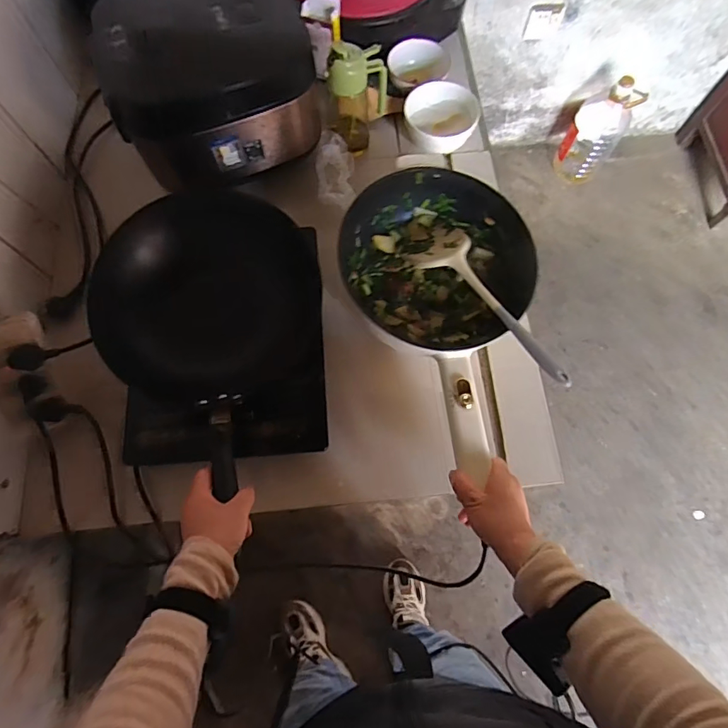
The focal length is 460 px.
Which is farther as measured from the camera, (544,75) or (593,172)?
(593,172)

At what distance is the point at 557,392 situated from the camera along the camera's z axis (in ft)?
4.426

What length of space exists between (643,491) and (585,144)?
109.1 cm

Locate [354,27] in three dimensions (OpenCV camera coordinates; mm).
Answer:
(-16, -598, 822)

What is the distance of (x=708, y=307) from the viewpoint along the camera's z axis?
4.764ft

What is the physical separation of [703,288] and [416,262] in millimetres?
1367

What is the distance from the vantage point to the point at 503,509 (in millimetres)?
510

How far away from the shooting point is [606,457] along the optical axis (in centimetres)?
129.9

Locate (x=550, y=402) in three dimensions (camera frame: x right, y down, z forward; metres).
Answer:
(0.538, 0.110, 1.335)

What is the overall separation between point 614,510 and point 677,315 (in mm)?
672

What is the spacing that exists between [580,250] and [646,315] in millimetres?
296

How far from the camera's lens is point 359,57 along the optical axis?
2.295 ft

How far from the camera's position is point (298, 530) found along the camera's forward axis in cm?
128.8

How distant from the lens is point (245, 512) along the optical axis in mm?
513

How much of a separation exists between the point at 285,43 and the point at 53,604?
91.0 centimetres

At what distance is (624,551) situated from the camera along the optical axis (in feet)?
4.081

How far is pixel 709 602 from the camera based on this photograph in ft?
4.001

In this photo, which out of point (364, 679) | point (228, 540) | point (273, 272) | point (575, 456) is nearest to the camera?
point (228, 540)

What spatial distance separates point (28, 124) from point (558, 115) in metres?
1.498

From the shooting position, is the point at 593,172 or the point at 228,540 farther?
the point at 593,172

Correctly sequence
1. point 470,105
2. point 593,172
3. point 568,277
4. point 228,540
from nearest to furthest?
point 228,540 < point 470,105 < point 568,277 < point 593,172

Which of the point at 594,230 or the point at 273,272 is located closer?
the point at 273,272

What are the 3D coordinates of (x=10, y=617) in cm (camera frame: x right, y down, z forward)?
(-48.0, 34.4, 62.8)
